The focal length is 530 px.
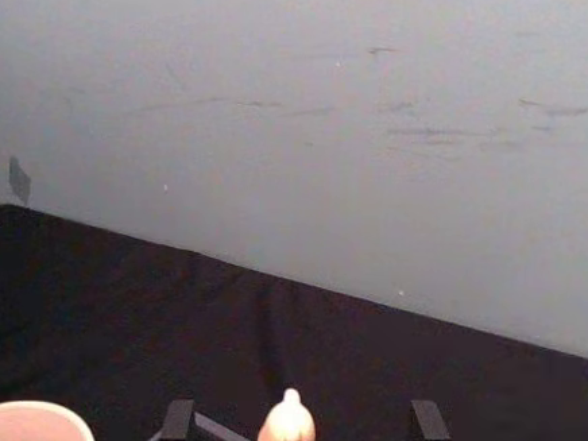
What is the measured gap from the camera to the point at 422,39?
37.8 cm

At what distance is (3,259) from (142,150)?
0.240 meters

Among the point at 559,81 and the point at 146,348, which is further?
the point at 146,348

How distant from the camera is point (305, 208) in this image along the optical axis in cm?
50.0

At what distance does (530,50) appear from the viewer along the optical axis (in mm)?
343

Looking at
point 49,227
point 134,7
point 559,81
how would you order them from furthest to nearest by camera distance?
point 49,227 → point 134,7 → point 559,81

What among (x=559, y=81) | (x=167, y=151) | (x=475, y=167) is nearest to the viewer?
(x=559, y=81)

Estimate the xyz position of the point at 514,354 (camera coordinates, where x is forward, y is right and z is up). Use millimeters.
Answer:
(402, 167, -102)

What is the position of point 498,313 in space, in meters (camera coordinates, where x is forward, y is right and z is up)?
(0.428, 0.164, -0.075)

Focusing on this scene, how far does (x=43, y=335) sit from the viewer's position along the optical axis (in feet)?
1.626

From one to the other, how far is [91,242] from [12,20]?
0.932ft

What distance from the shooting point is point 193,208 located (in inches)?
23.31

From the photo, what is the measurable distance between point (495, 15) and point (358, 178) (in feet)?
0.529

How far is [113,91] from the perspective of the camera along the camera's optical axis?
23.18 inches

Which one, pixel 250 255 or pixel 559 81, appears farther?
pixel 250 255

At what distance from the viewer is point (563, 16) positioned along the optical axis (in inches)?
12.85

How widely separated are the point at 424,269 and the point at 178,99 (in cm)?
29.1

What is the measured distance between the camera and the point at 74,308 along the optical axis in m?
0.534

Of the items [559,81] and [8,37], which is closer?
[559,81]

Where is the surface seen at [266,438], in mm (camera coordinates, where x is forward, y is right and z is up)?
(154, -8, -65)

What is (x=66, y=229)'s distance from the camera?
71.6cm

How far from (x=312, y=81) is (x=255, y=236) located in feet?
0.592

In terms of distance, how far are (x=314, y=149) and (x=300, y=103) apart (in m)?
0.041
